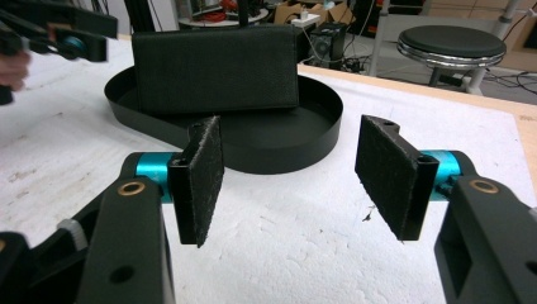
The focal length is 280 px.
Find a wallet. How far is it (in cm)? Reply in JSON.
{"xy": [212, 71], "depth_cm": 31.2}
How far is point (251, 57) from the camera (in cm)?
30.9
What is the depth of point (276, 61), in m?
0.310
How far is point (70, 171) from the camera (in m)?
0.257
